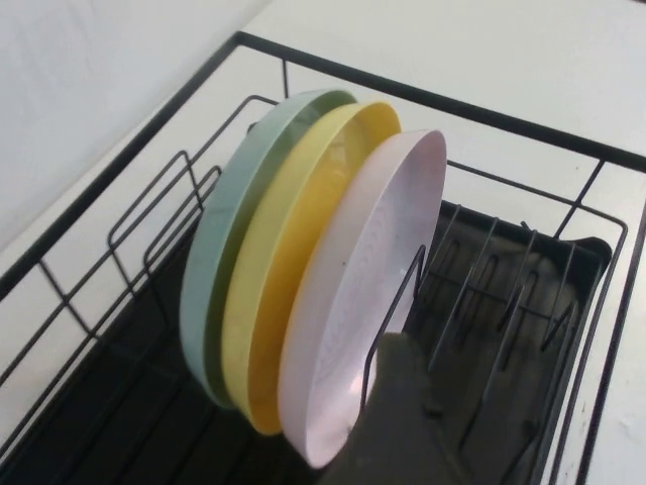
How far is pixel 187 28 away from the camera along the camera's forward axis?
1.920 feet

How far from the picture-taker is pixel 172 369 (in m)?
0.402

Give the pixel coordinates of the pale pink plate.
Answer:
(353, 304)

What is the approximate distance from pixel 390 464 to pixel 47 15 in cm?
46.3

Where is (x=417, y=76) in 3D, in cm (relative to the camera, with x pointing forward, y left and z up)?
(59.2, -9.7, 16.8)

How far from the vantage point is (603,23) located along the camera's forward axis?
0.602m

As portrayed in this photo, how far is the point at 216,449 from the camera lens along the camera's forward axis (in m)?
0.366

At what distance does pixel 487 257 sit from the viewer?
0.448 meters

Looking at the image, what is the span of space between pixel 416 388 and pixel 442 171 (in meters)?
0.276

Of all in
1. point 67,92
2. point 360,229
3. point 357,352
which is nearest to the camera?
point 360,229

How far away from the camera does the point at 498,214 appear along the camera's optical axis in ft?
1.568

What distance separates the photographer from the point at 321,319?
23.4 cm

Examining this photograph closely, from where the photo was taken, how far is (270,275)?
245mm

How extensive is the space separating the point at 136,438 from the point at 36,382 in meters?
0.092

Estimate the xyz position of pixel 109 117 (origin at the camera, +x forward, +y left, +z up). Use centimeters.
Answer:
(54.0, 18.1, 11.7)

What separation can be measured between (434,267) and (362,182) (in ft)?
0.670

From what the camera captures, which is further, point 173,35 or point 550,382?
point 173,35

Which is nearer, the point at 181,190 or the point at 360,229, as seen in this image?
the point at 360,229
